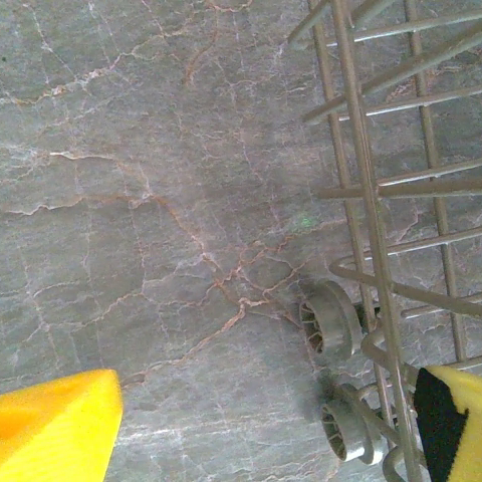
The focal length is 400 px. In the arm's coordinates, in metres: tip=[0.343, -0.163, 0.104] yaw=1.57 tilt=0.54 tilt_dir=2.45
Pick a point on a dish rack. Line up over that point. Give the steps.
Dish rack: at (340, 326)
Where the gripper would land: (196, 310)
Gap right in the image: about 0.056 m
Gap up in the image: about -0.006 m
Image right, in the arm's axes = (cos(yaw), sin(yaw)) = (cos(1.57), sin(1.57)) = (0.001, 1.000)
Image up, in the arm's axes = (-sin(yaw), cos(yaw)) = (-1.000, 0.001)
Move = gap right * image right + gap up * image up = 0.056 * (0.001, 1.000) + (-0.006) * (-1.000, 0.001) = (0.006, 0.056) m
Target = tip + move = (0.343, -0.163) + (0.006, 0.056) = (0.349, -0.107) m
Length of the move = sqrt(0.006^2 + 0.056^2) = 0.056 m
Lined up before moving (within 0.02 m)? 0.056 >= 0.02, so no
